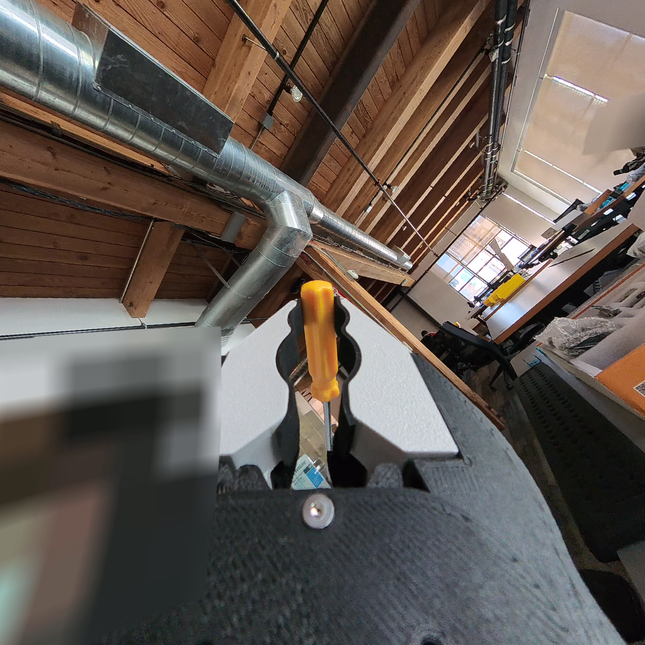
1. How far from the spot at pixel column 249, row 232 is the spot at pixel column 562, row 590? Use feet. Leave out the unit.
9.0
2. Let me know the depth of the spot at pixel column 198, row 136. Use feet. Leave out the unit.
5.4
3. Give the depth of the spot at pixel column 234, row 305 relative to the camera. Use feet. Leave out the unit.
9.1
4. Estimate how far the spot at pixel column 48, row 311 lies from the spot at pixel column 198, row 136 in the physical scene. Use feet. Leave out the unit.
6.6
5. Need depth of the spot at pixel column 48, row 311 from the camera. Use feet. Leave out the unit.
7.6
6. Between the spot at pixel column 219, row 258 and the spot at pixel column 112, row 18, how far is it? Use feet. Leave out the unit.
6.8
